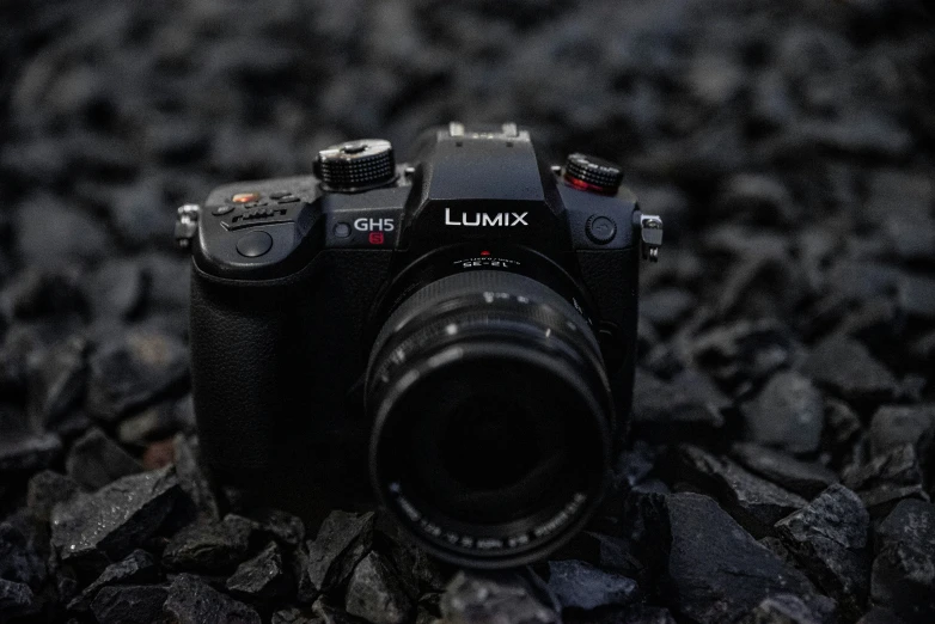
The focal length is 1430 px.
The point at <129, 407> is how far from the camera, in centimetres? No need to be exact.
51 cm
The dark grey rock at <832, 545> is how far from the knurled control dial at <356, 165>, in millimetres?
178 mm
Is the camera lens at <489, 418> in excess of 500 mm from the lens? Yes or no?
No
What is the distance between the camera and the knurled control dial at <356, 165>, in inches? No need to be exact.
17 in
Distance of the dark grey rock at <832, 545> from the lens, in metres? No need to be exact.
0.41 m
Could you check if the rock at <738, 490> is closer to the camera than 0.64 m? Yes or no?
Yes
